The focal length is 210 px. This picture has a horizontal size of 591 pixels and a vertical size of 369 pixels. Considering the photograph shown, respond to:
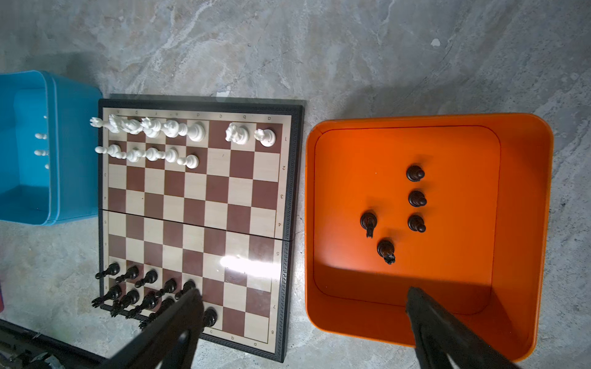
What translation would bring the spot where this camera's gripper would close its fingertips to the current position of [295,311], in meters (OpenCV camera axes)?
(-0.009, 0.101, 0.165)

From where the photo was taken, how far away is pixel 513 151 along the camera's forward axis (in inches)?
7.27

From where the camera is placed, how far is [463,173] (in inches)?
8.23

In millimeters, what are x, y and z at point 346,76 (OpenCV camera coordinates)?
(46, -109, 230)

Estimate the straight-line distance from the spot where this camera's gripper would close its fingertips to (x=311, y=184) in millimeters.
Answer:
134

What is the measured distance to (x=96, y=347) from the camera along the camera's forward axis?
339 mm

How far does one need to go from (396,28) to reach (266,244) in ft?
0.857

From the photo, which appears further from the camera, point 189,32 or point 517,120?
point 189,32

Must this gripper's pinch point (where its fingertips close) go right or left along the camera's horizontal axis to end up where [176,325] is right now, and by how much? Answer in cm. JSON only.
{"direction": "left", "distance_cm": 4.3}

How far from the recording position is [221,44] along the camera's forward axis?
25.9cm

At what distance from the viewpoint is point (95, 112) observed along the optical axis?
0.293 meters

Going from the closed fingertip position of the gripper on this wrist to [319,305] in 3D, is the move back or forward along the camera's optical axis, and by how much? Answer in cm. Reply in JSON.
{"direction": "forward", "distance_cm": 12.6}

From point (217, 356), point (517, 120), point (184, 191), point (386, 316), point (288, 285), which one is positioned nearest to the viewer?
point (517, 120)

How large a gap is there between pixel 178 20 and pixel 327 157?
25.8 cm

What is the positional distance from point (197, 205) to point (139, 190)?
0.298 ft

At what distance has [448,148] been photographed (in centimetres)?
21.0

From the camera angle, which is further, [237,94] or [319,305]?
[237,94]

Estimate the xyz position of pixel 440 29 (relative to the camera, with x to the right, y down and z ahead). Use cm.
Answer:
(13.6, -14.3, 20.8)

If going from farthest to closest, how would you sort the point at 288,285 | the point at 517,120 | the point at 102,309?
1. the point at 102,309
2. the point at 288,285
3. the point at 517,120

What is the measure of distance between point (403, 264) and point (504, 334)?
0.091 meters

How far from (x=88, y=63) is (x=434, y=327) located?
0.481m

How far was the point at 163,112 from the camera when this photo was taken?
266 millimetres

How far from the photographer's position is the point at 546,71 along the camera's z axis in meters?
0.192

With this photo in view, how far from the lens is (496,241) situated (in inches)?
8.09

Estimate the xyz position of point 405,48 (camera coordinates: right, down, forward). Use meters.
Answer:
(0.105, -0.130, 0.216)

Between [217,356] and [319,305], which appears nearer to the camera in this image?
[319,305]

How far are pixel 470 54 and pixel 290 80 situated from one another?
0.604 ft
